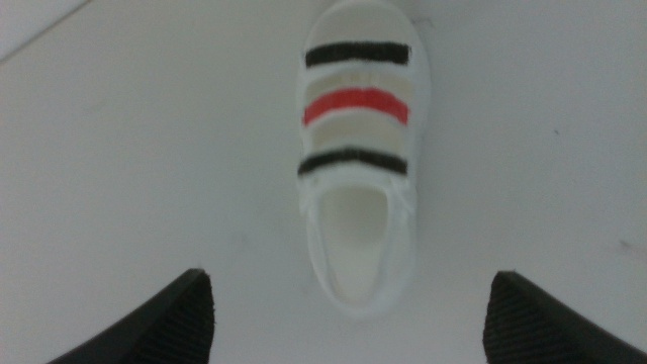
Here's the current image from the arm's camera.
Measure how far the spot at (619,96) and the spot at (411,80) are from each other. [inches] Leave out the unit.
3.5
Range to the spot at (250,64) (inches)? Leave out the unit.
8.5
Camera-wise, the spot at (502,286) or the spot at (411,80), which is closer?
spot at (502,286)
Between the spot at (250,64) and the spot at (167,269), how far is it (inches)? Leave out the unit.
4.3
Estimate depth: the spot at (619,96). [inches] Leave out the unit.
7.4
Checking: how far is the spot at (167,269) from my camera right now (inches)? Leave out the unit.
9.1
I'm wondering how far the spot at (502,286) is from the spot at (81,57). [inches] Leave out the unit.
9.3
